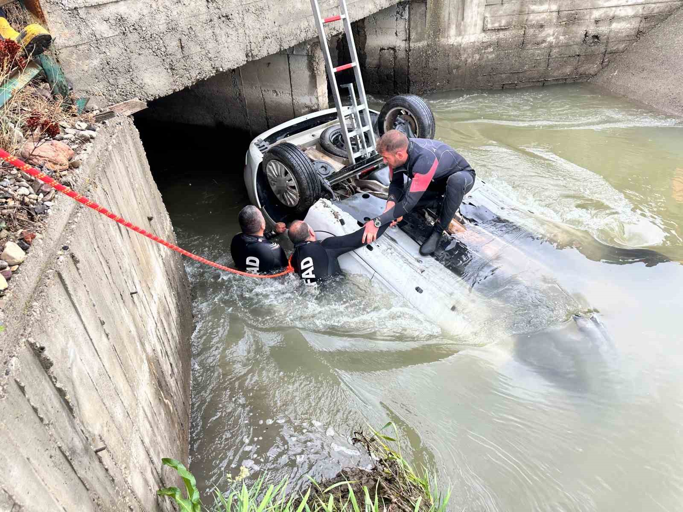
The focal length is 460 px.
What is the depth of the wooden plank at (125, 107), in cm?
423.8
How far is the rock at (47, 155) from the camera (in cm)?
277.1
